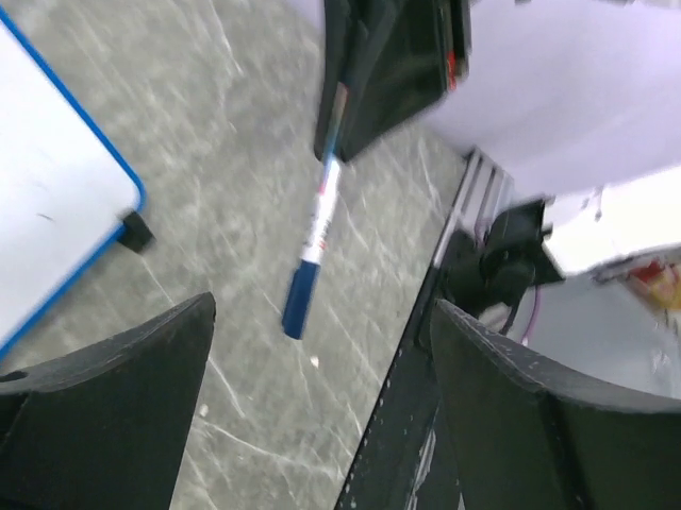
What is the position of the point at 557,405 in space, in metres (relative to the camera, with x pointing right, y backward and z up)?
(0.033, -0.062, -0.022)

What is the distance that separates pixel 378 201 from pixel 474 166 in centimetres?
23.3

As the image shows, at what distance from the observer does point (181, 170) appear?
0.396m

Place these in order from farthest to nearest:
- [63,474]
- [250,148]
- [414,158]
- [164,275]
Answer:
[414,158] > [250,148] > [164,275] > [63,474]

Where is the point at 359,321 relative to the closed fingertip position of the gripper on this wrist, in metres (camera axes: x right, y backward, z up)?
(0.026, -0.278, -0.048)

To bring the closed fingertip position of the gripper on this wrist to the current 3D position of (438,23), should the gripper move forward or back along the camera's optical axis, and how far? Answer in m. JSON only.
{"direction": "forward", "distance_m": 0.060}

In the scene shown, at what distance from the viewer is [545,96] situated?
1.922 feet

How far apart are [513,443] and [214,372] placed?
0.296m

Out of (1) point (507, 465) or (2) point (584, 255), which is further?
(2) point (584, 255)

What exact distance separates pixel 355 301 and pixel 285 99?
265mm

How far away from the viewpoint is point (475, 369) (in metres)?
0.099

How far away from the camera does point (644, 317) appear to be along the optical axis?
2.437 feet

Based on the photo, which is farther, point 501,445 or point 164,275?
point 164,275

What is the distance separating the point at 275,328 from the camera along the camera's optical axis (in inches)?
14.86

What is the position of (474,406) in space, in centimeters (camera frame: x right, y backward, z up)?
(3.2, -10.0, -3.6)

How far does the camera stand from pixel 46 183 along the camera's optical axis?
0.272m

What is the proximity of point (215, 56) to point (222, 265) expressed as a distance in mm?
266

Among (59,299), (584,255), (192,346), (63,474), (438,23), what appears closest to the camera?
(63,474)

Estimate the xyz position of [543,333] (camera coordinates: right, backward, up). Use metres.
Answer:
(0.282, -0.571, -0.104)

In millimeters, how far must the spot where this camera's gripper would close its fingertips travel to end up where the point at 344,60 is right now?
133

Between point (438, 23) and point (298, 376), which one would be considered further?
point (298, 376)

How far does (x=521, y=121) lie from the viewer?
625 millimetres

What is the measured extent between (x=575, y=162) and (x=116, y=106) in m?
0.624

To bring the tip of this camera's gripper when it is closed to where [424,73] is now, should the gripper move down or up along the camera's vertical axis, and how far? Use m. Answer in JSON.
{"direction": "up", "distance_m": 0.118}

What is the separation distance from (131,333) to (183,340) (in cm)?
1.6

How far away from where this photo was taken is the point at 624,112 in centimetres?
55.9

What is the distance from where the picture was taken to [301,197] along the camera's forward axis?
1.504 feet
